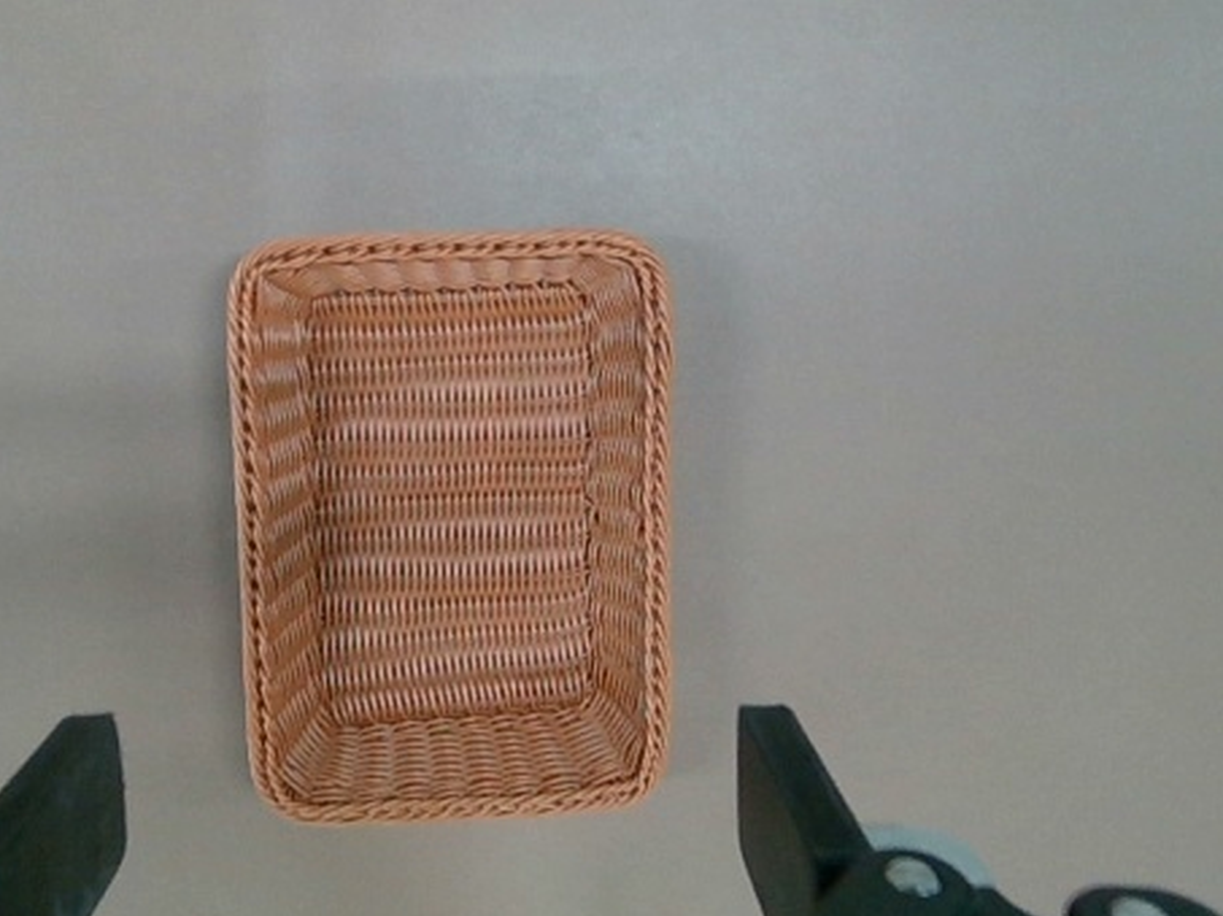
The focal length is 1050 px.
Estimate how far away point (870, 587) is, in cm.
66.4
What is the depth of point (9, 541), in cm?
63.4
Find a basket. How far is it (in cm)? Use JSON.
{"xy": [449, 398], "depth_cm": 63.7}
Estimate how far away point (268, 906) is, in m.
0.671
